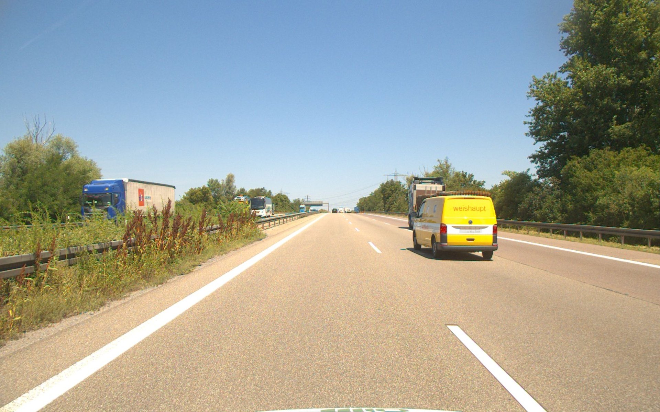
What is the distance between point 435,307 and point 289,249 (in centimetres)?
1172

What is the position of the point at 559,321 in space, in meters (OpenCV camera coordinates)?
(3.11, 1.57, 7.72)

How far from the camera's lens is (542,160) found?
152ft

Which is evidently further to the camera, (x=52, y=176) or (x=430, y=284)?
(x=52, y=176)

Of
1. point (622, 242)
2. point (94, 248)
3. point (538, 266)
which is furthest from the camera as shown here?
point (622, 242)

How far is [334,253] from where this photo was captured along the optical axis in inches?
725

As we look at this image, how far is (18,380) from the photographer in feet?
15.7

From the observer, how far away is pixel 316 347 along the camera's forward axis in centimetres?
606

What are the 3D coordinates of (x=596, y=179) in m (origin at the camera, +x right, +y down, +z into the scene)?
(15.55, -1.32, 33.02)

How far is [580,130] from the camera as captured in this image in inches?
1781

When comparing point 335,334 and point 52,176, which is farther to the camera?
point 52,176

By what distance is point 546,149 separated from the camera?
45.6m

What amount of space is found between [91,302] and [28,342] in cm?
221

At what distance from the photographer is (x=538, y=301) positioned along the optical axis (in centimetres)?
934

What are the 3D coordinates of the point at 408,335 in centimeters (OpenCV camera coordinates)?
(87, 152, 665)

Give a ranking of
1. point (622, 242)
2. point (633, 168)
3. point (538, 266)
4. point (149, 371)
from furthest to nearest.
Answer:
point (633, 168)
point (622, 242)
point (538, 266)
point (149, 371)

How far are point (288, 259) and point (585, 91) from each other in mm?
35929

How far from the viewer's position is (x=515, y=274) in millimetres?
13242

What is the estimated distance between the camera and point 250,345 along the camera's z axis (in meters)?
6.08

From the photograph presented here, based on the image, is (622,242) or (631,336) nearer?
(631,336)

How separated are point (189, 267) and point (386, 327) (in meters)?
7.96

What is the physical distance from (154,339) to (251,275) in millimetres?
6018

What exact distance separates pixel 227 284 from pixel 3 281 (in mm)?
4463
